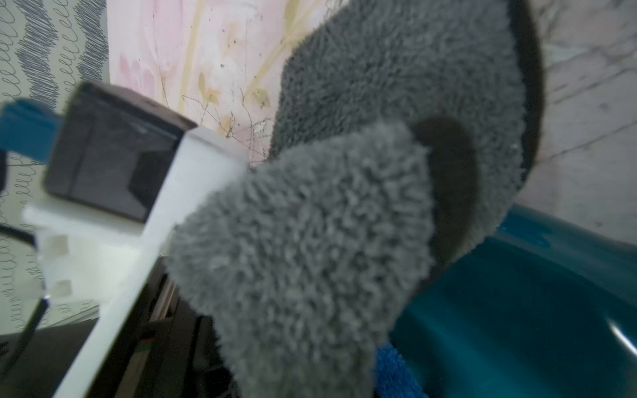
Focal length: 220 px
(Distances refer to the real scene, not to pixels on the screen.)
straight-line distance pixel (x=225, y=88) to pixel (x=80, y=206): 177mm
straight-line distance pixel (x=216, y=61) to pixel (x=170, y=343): 209mm
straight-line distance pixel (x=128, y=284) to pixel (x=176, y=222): 22mm
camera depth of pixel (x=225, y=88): 202mm
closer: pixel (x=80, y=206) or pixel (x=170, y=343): pixel (x=80, y=206)
